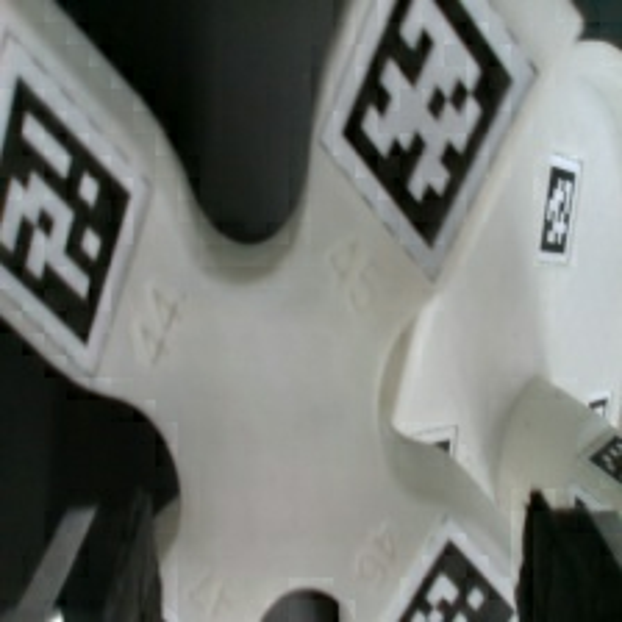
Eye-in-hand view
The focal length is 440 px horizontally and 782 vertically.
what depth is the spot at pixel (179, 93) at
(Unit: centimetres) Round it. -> About 11 cm from the camera.
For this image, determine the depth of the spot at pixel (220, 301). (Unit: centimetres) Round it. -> 8 cm from the camera.
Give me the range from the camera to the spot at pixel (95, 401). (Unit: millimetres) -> 106 mm or so.
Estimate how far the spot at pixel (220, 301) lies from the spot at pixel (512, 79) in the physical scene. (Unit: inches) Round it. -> The distance is about 2 in.
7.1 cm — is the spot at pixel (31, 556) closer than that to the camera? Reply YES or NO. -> NO.
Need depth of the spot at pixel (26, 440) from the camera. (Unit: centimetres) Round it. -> About 10 cm from the camera.
